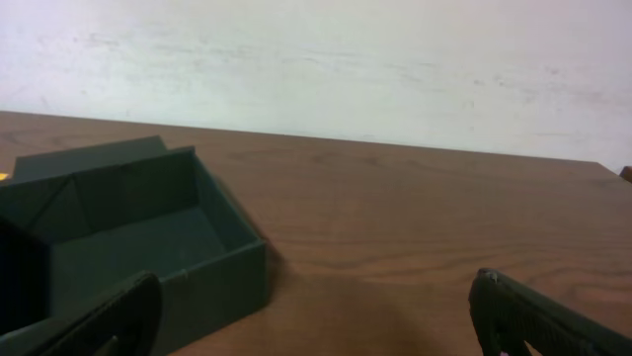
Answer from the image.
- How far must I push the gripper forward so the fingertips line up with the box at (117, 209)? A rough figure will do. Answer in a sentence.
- The approach-axis offset between the TCP and the box at (117, 209) is 0.23 m.
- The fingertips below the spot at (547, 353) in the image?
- No.
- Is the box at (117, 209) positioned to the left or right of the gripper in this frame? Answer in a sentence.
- Horizontally, the box at (117, 209) is offset from the gripper to the left.
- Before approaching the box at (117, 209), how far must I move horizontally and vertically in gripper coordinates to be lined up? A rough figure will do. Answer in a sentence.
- The in-plane displacement from the gripper axis to the box at (117, 209) amounts to 0.21 m left and 0.10 m down.
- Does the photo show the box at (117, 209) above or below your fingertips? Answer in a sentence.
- The box at (117, 209) appears above the fingertips in the photo.
